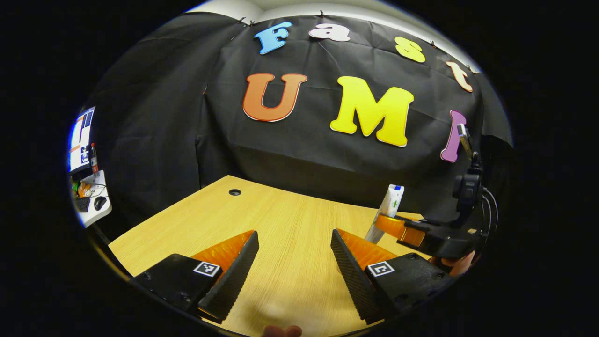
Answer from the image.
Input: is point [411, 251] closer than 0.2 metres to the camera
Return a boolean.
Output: False
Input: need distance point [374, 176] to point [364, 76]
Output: About 0.511 metres.
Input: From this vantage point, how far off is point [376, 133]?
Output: About 0.548 metres.
